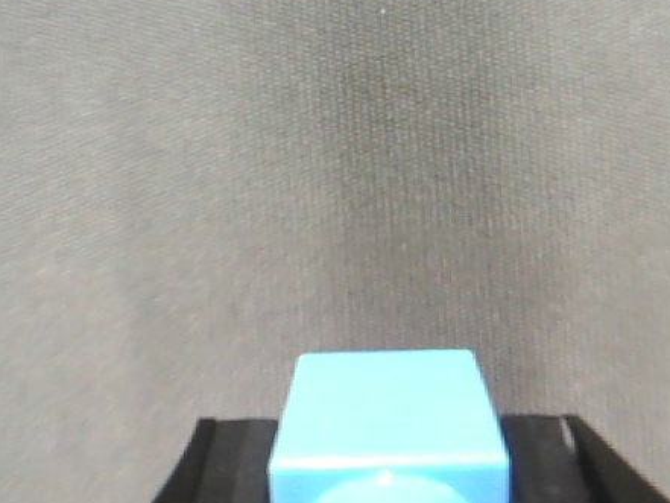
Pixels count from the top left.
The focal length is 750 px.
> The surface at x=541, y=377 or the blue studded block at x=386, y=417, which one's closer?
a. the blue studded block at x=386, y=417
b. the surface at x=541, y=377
a
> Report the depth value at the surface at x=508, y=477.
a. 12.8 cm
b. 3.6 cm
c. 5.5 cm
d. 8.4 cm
d
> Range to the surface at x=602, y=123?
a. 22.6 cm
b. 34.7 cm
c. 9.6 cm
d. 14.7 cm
a
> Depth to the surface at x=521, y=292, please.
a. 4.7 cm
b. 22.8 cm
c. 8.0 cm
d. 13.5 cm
b
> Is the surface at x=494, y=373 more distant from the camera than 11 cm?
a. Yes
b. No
a
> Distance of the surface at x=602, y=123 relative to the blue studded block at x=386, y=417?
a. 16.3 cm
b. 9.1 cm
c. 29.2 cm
a
